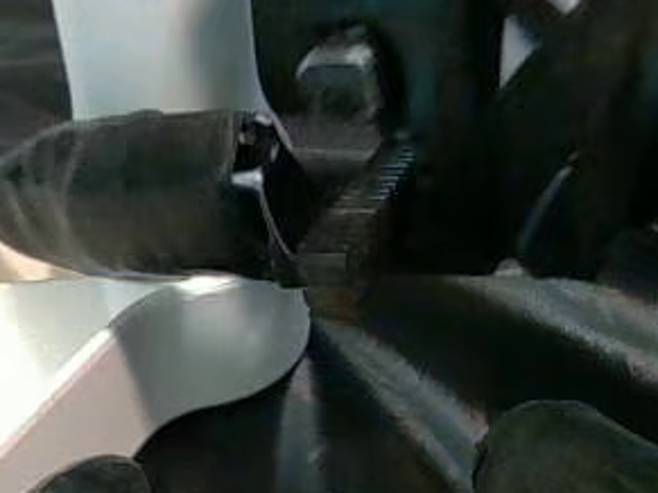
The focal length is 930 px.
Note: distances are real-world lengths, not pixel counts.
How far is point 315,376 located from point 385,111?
0.262 feet

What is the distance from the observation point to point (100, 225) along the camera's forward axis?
0.148 meters

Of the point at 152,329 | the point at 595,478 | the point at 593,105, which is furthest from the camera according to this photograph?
the point at 152,329

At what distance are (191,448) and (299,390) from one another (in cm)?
2.7

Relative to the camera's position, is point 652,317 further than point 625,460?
Yes

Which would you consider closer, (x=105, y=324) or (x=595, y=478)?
(x=595, y=478)

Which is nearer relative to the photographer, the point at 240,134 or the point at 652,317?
the point at 240,134

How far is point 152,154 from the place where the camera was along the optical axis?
140mm

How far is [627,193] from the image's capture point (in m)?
0.128

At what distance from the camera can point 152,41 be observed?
0.163 meters

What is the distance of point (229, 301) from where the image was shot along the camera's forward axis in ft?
0.575

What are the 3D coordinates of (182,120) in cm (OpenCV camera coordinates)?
(-2.3, -1.9, 14.2)

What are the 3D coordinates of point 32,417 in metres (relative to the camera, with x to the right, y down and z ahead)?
(-0.046, 0.027, 0.138)

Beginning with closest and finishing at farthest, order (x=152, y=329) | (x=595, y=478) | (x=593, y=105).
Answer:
(x=595, y=478) → (x=593, y=105) → (x=152, y=329)

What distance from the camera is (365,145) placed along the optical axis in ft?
0.443

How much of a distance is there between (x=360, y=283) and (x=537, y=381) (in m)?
0.078

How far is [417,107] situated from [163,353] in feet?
0.232

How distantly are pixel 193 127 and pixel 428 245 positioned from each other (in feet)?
0.128

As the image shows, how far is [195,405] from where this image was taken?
0.611 feet

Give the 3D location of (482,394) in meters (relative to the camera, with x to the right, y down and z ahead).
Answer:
(0.031, 0.030, 0.188)

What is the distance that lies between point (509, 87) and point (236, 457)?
0.305 ft

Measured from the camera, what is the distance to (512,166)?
0.421 feet

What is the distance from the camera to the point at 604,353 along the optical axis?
0.192m
